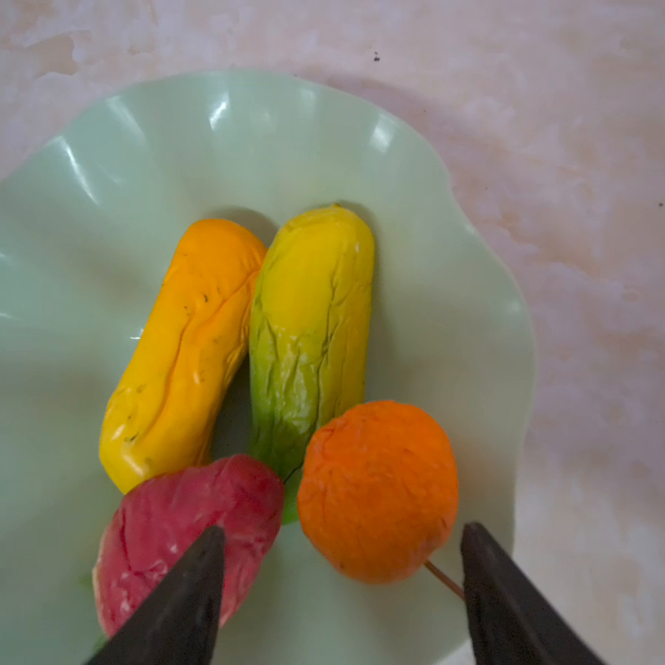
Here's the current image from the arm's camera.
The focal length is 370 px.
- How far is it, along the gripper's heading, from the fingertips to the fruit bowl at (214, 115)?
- It's 4.3 inches.
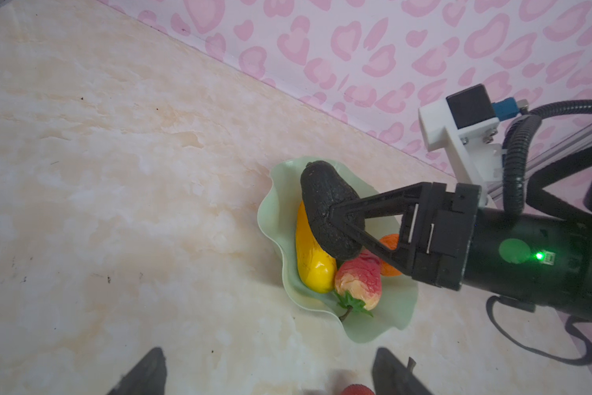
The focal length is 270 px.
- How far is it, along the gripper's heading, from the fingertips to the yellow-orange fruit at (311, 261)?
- It's 7.4 inches.
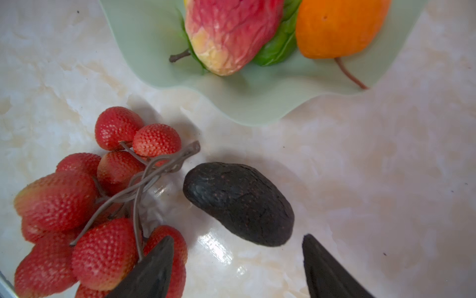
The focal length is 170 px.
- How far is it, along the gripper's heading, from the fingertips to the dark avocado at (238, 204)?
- It's 1.1 inches.
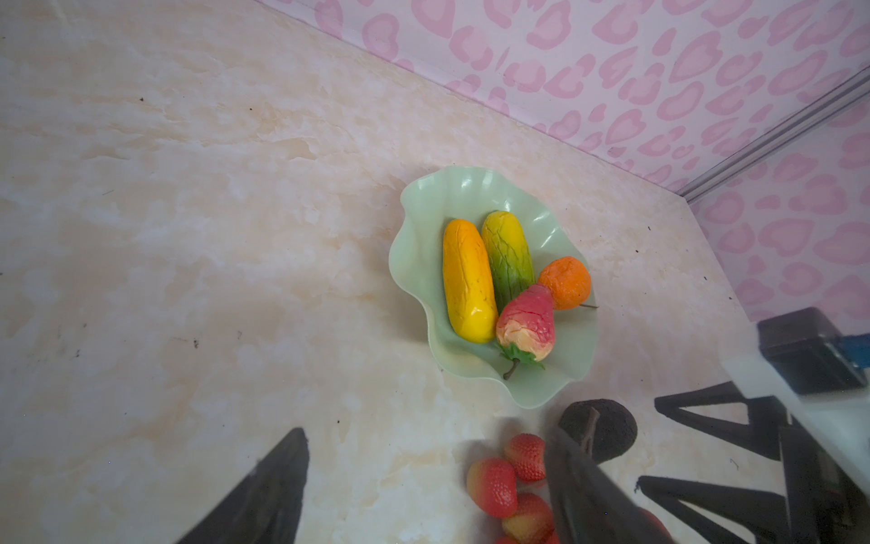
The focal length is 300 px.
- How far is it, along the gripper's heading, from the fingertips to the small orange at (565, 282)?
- It's 7.8 inches.
